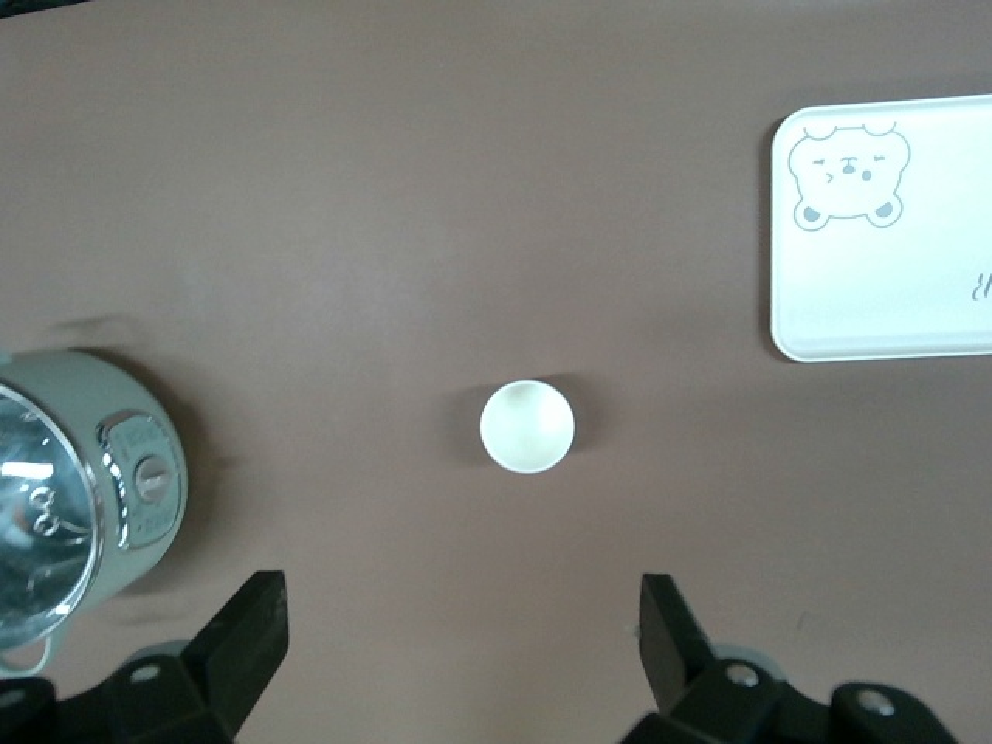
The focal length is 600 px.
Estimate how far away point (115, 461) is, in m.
0.496
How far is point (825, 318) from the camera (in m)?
0.543
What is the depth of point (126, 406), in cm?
53.8
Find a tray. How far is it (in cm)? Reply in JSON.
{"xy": [884, 234], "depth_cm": 53.1}
